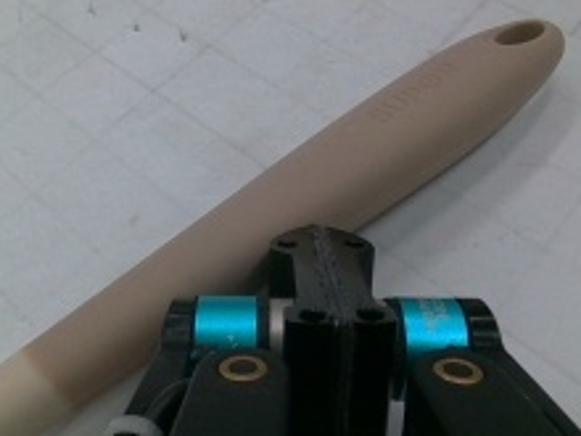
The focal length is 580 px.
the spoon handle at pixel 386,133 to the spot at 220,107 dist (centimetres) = 5.2
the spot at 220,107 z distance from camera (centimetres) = 14.2
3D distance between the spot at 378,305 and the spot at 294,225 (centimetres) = 2.7
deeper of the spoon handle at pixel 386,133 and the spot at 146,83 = spot at 146,83
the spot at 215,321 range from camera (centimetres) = 7.7
